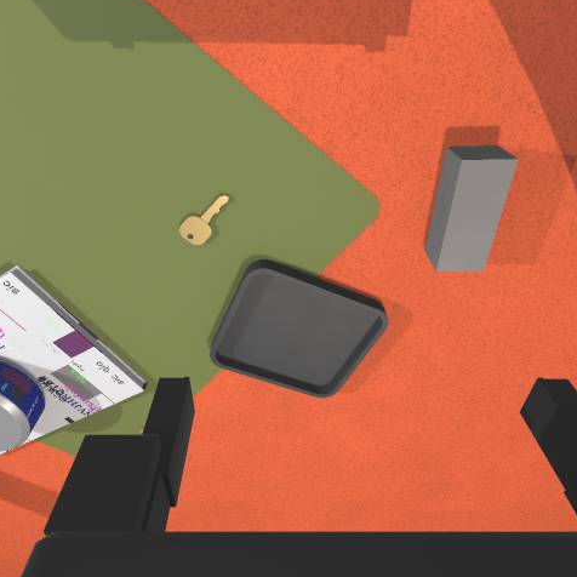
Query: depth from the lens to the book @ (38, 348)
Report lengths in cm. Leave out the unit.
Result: 31.5
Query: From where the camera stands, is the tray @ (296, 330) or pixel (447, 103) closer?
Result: pixel (447, 103)
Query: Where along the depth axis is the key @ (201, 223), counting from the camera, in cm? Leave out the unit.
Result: 26.3
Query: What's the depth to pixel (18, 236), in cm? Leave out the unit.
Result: 27.0
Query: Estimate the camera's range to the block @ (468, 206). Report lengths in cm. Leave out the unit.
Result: 23.6
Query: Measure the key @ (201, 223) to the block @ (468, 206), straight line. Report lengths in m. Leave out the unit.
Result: 0.160
